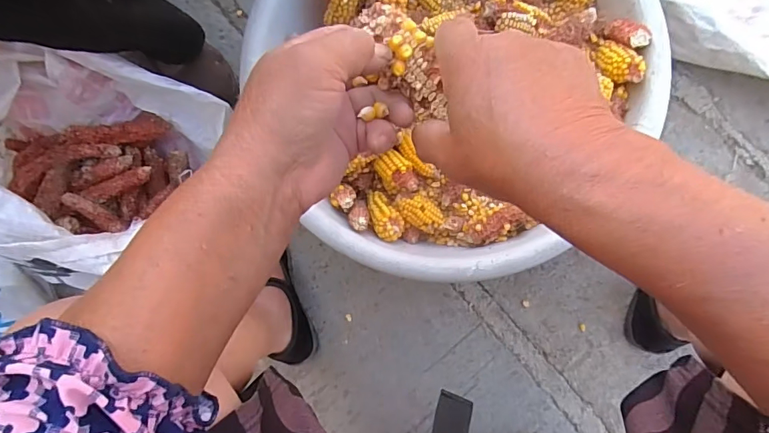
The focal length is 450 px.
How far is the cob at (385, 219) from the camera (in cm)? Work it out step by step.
Edges: (367, 191), (400, 237)
True span ~ 7.0 cm
Span in the image = sqrt((400 - 367)**2 + (237 - 191)**2) = 57 px
Distance from the camera = focal length * true span / span in the image = 450 * 7.0 / 57 = 55.3 cm
